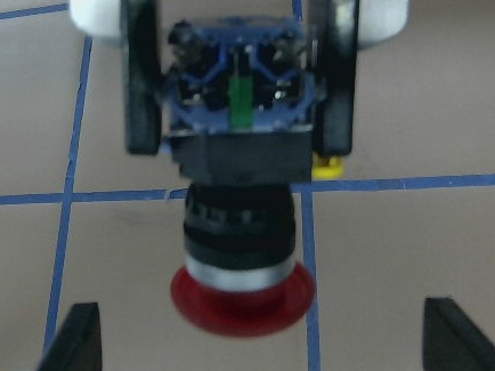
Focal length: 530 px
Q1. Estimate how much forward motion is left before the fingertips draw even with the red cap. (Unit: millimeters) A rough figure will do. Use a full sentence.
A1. Moving straight along its axis, the tool tip reaches the level of the red cap after 68mm.

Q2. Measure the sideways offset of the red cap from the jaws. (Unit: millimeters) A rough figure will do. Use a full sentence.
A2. The horizontal offset in the image from the tool tip to the red cap is 10mm right.

